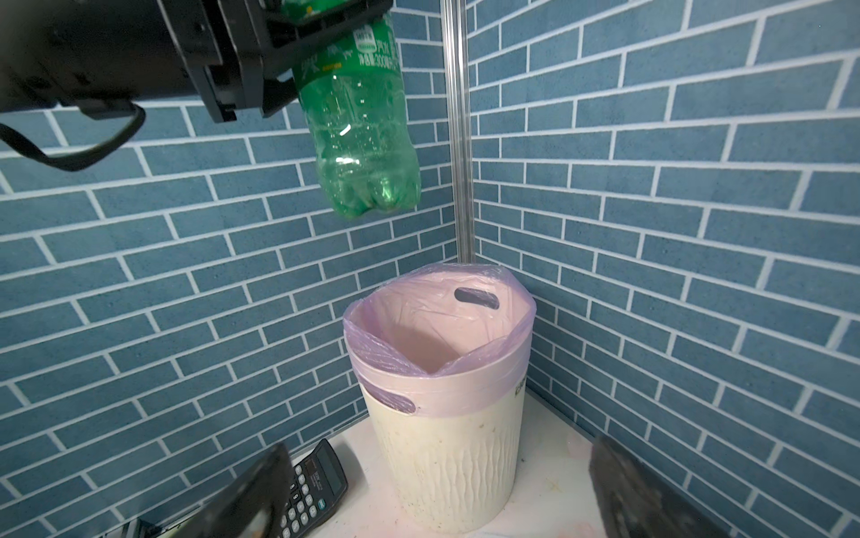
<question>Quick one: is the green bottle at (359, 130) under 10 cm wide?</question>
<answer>yes</answer>
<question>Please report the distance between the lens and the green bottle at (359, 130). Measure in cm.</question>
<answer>16.9</answer>
